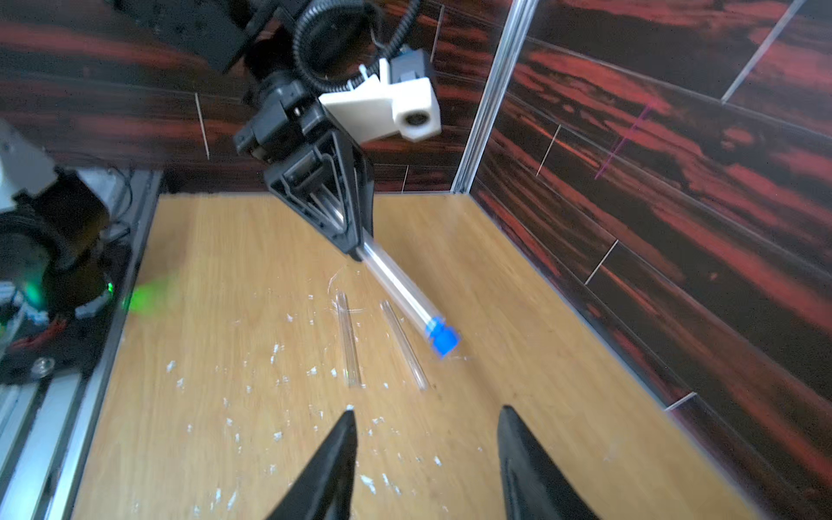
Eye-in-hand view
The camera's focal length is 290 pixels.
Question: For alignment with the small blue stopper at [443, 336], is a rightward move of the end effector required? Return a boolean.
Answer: true

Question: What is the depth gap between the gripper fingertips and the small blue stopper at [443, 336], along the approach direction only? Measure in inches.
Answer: 3.1 inches

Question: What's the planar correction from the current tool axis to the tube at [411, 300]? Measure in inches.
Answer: left: 0.3 inches, down: 0.8 inches

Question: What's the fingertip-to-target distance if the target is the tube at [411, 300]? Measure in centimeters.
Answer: 10.0 centimeters

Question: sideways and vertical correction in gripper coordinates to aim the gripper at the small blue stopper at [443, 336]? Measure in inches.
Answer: right: 0.5 inches, down: 1.4 inches

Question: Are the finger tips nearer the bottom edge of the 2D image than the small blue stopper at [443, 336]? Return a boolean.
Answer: true

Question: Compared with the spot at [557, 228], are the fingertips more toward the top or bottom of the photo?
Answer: bottom

